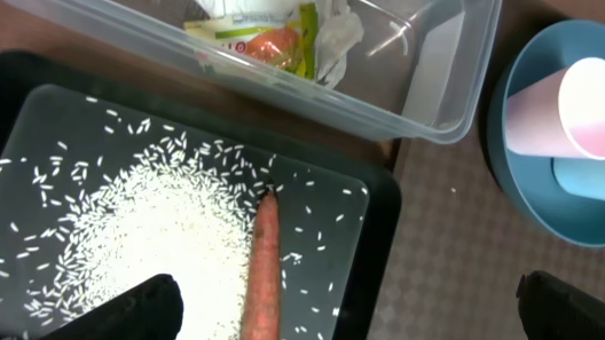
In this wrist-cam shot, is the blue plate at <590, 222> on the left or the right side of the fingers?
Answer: right
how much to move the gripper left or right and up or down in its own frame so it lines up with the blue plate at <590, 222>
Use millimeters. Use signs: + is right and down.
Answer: [227, 131]
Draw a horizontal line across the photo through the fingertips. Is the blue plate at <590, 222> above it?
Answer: yes
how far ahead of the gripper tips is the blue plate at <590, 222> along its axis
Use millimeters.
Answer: 214
